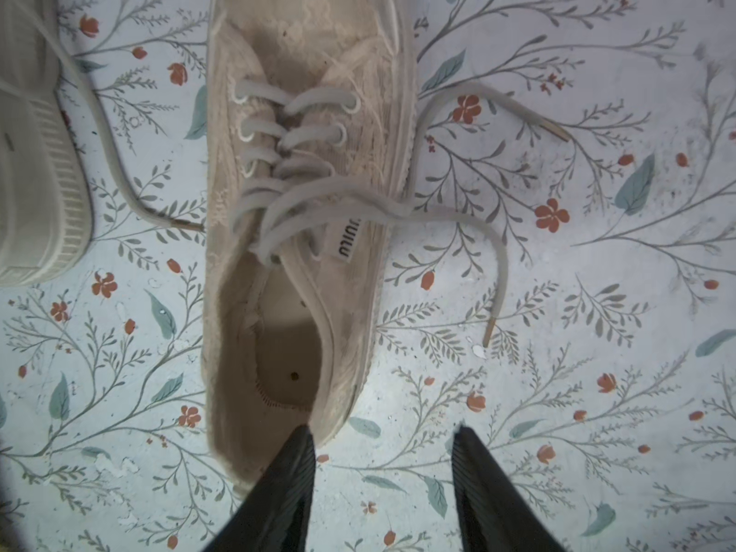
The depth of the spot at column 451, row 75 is 17.1 centimeters.
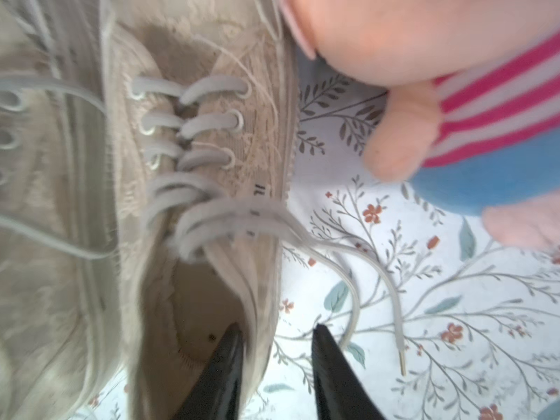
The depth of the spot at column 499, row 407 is 19.2 centimeters.
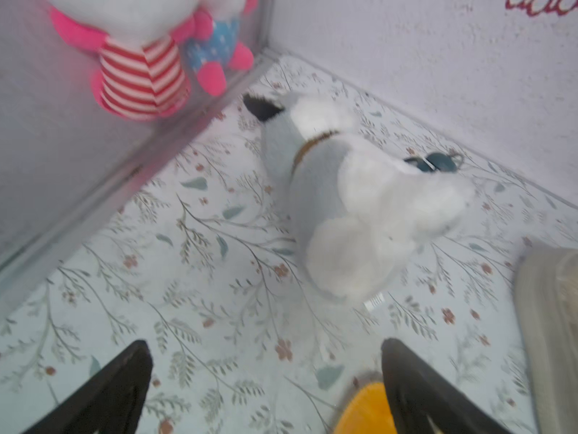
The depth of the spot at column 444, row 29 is 40.0 centimeters.
